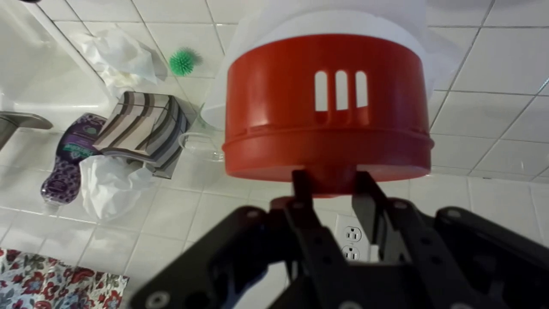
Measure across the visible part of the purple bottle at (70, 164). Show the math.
Actual size ≈ 27.1 cm
Endpoints: (47, 213), (95, 115)
Size in the image = √((95 - 47)² + (213 - 115)²) = 109 px
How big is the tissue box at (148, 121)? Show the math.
Actual size ≈ 13.5 cm
Endpoints: (133, 159), (159, 94)
Size in the image = √((159 - 133)² + (159 - 94)²) = 70 px
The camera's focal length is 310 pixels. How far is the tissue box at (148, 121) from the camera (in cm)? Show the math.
Depth = focal length · actual size / size in the image = 310 · 13.5 / 70 = 59.8 cm
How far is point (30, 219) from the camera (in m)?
0.761
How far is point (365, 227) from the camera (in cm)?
15.0
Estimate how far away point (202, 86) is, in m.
0.574
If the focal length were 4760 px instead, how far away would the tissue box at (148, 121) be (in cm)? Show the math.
Depth = focal length · actual size / size in the image = 4760 · 13.5 / 70 = 918.0 cm
